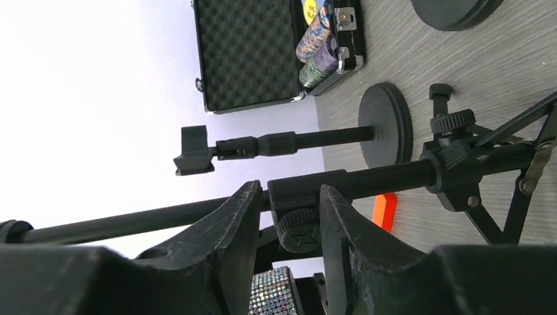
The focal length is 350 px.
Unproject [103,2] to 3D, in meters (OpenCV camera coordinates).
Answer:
(-0.354, -0.316, 0.709)

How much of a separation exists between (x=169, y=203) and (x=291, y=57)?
1.233ft

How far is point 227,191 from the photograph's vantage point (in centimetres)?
72.0

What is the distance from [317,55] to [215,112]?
11.29 inches

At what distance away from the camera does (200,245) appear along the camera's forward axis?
0.270 feet

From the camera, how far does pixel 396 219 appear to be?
391mm

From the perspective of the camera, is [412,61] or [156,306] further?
[412,61]

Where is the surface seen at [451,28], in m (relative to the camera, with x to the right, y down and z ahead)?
(0.125, -0.093, 0.240)

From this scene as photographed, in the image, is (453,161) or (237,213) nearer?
(237,213)

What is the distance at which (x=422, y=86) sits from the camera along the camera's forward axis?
305 millimetres

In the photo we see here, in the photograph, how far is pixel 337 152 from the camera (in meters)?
0.58

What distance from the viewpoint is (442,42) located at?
0.27 metres

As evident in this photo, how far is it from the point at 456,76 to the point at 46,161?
0.73m

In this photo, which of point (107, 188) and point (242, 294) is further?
point (107, 188)

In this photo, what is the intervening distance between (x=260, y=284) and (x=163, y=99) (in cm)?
54.6

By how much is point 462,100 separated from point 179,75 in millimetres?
592

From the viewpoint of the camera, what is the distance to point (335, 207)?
4.34 inches

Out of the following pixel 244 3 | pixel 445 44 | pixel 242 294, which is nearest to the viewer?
pixel 242 294

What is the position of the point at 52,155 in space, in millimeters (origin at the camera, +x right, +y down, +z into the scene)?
(-438, -4, 687)

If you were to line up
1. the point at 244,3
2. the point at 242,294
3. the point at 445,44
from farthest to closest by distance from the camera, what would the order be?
1. the point at 244,3
2. the point at 445,44
3. the point at 242,294

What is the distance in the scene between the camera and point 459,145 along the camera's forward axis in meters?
0.16

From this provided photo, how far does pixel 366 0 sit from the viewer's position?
0.40 metres

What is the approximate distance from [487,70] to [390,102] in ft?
0.39
